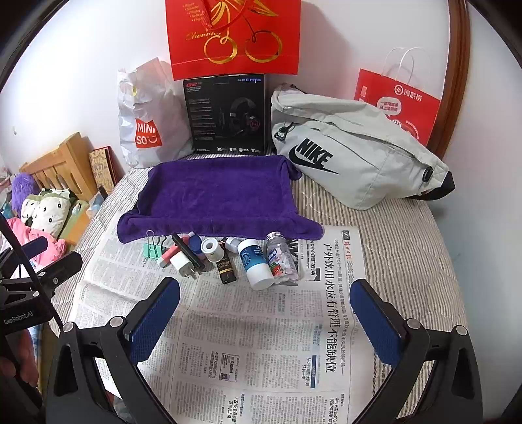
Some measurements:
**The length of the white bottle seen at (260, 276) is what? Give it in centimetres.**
Probably 8.1 centimetres.

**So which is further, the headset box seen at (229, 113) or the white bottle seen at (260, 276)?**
I'd go with the headset box.

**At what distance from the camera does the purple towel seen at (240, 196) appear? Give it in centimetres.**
42.7 centimetres, roughly.

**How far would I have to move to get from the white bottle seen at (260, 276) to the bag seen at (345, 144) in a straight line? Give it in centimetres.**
It comes to 29.0 centimetres.

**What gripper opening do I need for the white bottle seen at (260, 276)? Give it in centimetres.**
roughly 3.4 centimetres

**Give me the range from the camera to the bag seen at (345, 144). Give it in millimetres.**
That's 350 millimetres.

